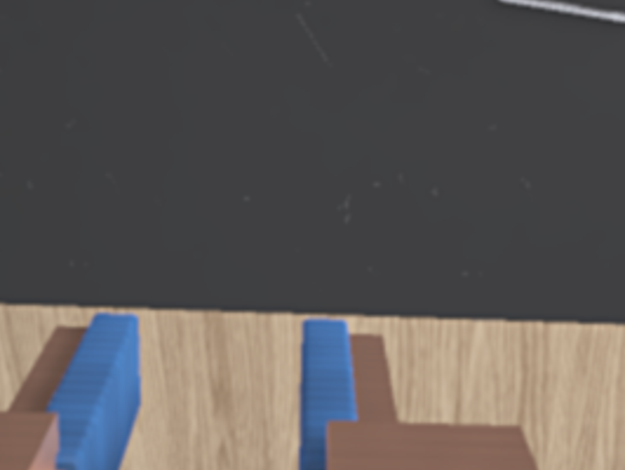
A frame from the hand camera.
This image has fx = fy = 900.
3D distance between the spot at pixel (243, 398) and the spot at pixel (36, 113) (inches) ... 46.5
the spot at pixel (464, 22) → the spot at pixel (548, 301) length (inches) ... 5.9
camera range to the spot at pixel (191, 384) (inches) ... 61.4
